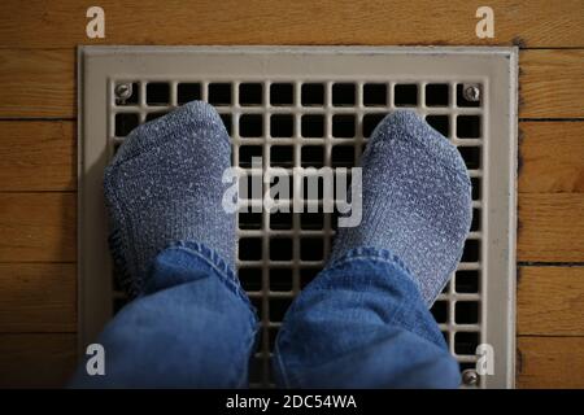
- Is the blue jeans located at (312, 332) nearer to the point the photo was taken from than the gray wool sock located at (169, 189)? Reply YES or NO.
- YES
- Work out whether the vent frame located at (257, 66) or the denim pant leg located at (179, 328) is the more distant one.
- The vent frame
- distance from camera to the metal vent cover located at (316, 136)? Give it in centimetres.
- Approx. 86.0 centimetres
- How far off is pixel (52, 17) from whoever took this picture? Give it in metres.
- Approx. 0.841 metres
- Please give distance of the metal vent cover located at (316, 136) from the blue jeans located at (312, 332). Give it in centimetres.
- Approx. 20.2 centimetres
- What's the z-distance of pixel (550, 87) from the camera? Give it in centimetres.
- Approx. 84.5 centimetres
